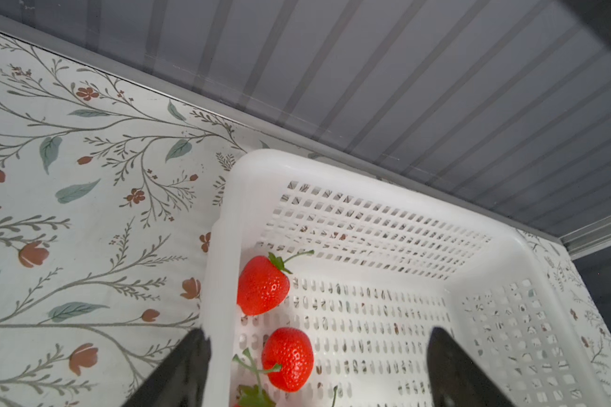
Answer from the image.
To bring the tool in line with the strawberry seen at (264, 285), nudge it left.
The approach depth from the fingertips to the white basket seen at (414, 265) is about 0.20 m.
Horizontally, the white basket is offset from the gripper to the right.
The image puts the strawberry seen at (264, 285) at a depth of 0.25 m.
